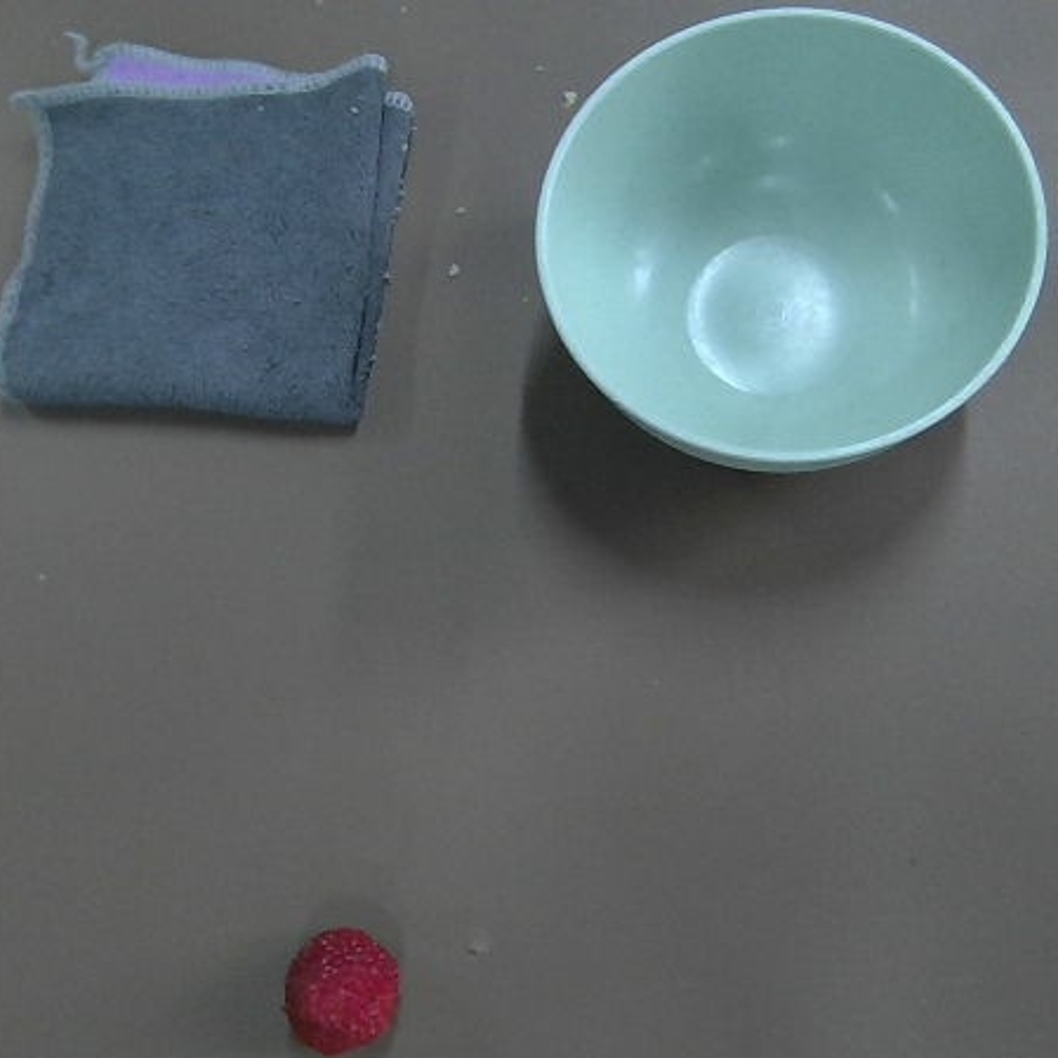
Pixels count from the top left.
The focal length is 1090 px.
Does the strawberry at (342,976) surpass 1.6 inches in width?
no
